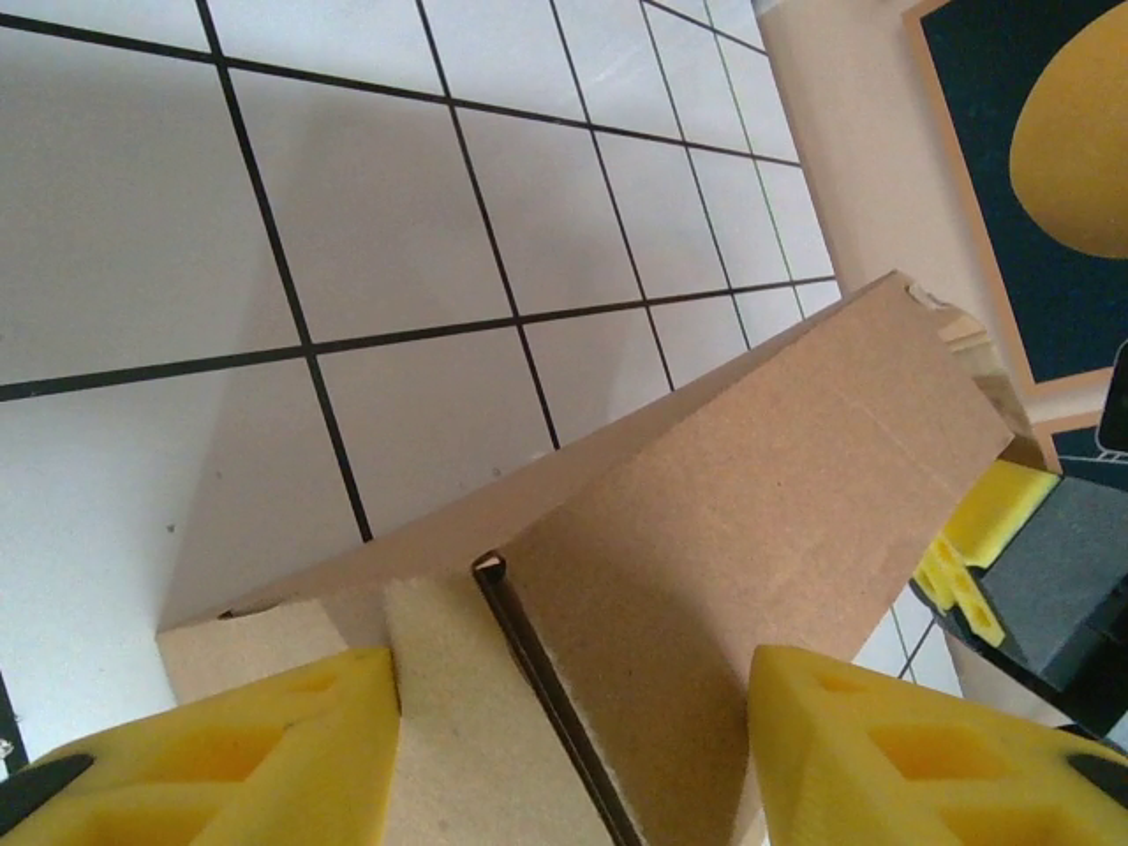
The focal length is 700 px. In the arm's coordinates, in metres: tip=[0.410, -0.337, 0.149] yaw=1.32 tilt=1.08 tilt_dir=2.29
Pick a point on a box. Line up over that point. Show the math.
Box: at (762, 506)
Going straight down, the gripper lands at: (571, 680)
Gap right in the image: about 0.026 m
Gap up in the image: about 0.026 m
Image right, in the arm's axes = (cos(yaw), sin(yaw)) = (cos(1.32), sin(1.32)) = (0.248, 0.969)
Image up, in the arm's axes = (-sin(yaw), cos(yaw)) = (-0.969, 0.248)
Move = gap right * image right + gap up * image up = 0.026 * (0.248, 0.969) + 0.026 * (-0.969, 0.248) = (-0.019, 0.032) m
Goal = tip + move = (0.410, -0.337) + (-0.019, 0.032) = (0.391, -0.305) m
Length of the move = sqrt((-0.019)^2 + 0.032^2) = 0.037 m
Already lined up (within 0.02 m)? 0.037 >= 0.02, so no
